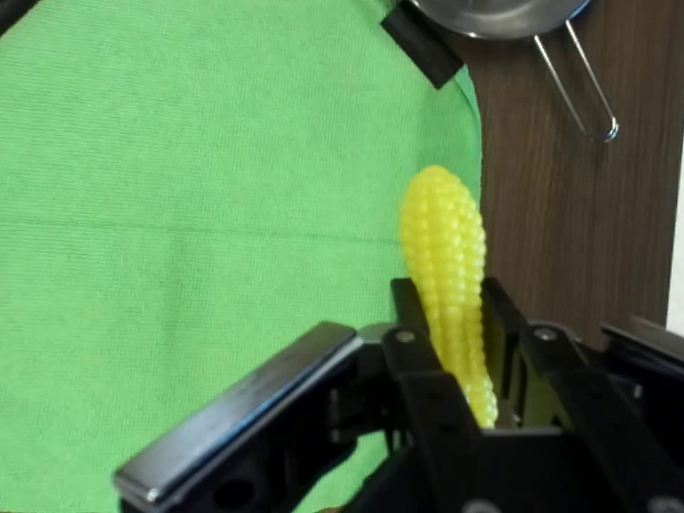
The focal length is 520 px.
Query: What's the range from the camera to pixel (x=576, y=409)?
Result: ~9.0 cm
Query: What's the range from the camera to pixel (x=360, y=132)?
Result: ~28.1 cm
Query: What's the range from the camera to pixel (x=504, y=60)?
Result: ~28.9 cm
Query: What's the range from the camera to the bright-yellow toy corn cob seen at (x=444, y=221)?
Result: ~16.1 cm
Query: What's the range from the camera to the towel seen at (x=157, y=179)?
Result: ~27.1 cm
Query: What's the range from the camera to pixel (x=552, y=379)?
Result: ~10.1 cm
